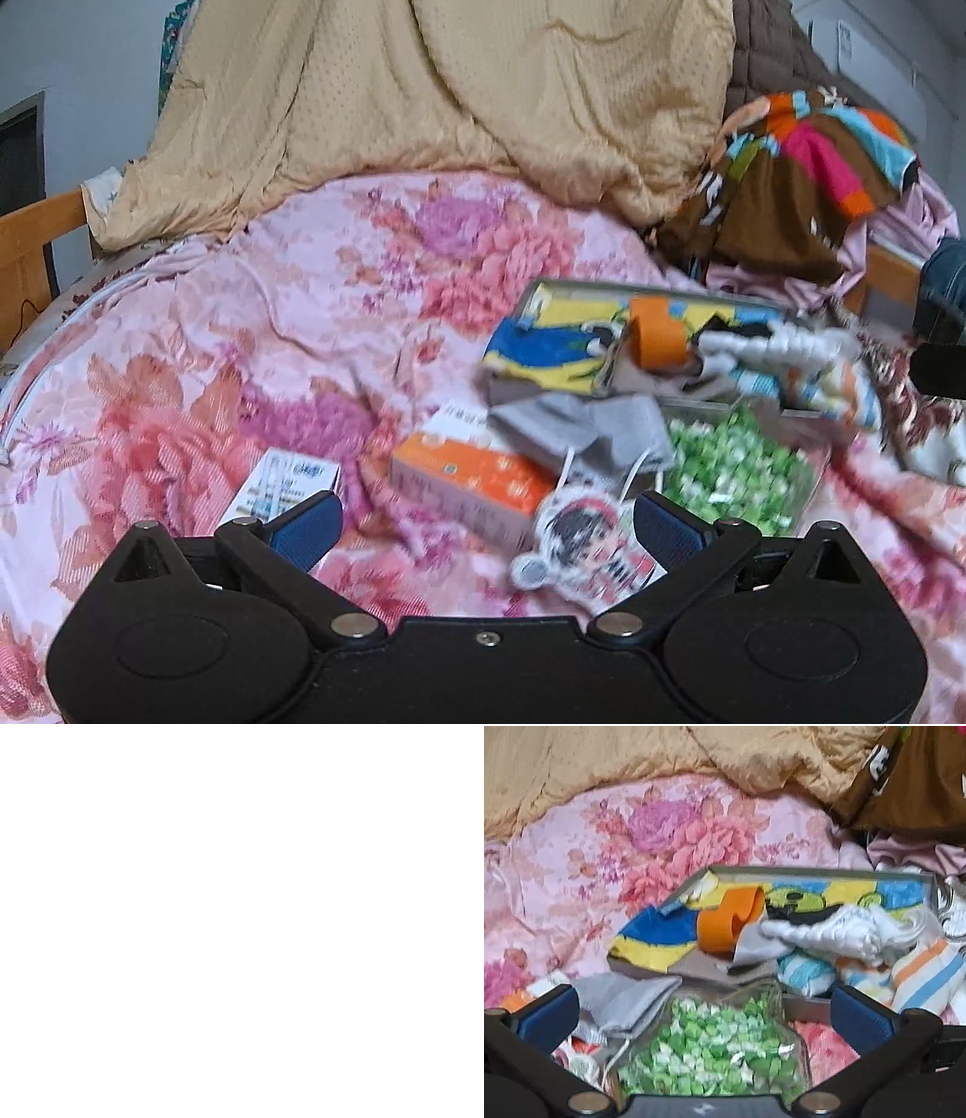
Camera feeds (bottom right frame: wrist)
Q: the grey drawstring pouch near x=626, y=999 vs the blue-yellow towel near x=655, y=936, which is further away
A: blue-yellow towel
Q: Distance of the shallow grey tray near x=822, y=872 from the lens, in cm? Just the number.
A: 55.4
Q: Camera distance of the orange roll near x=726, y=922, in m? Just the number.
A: 0.389
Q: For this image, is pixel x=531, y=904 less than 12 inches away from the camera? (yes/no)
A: no
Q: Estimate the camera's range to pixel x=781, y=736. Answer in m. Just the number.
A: 0.724
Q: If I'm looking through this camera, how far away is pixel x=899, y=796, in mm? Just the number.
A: 514
